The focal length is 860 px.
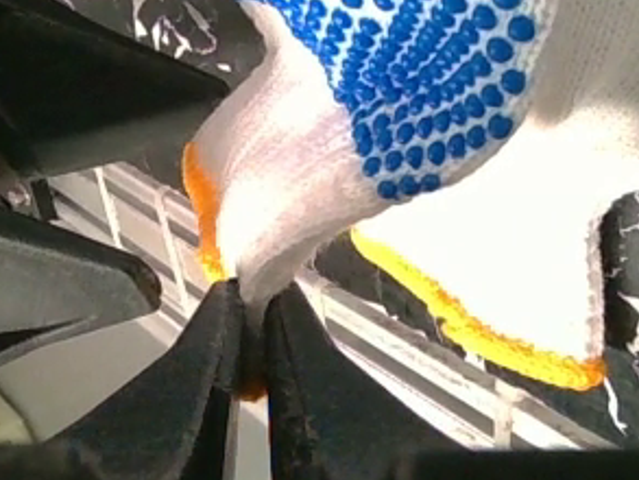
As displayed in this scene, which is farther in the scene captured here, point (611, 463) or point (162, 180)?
point (162, 180)

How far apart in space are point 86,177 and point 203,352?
0.295 metres

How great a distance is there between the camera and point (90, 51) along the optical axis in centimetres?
19.7

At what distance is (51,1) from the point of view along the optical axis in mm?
202

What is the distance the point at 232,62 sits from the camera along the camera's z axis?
25.0 cm

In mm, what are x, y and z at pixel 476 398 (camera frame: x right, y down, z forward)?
(43, 43, 241)

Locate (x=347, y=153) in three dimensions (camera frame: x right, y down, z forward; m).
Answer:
(0.004, -0.013, 0.129)

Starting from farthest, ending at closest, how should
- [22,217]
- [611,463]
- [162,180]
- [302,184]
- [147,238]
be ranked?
[147,238], [162,180], [22,217], [302,184], [611,463]

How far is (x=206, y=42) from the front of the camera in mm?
255

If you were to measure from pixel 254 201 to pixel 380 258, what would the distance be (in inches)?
3.56

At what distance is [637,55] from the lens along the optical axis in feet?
0.397

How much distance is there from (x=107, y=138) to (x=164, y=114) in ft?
0.063

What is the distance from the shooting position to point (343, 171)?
5.09 inches

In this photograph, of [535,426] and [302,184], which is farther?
[535,426]

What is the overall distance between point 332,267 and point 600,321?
0.321 ft

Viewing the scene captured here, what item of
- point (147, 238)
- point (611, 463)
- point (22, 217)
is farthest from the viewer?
point (147, 238)

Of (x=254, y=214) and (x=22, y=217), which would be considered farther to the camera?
(x=22, y=217)

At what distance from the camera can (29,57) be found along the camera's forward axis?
20.2cm

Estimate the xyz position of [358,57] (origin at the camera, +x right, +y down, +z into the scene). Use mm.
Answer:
(5, -26, 120)

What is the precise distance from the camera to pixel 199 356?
10.5 centimetres

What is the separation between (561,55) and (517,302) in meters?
0.085

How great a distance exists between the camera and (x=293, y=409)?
9.1 centimetres

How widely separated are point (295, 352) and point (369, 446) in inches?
1.21
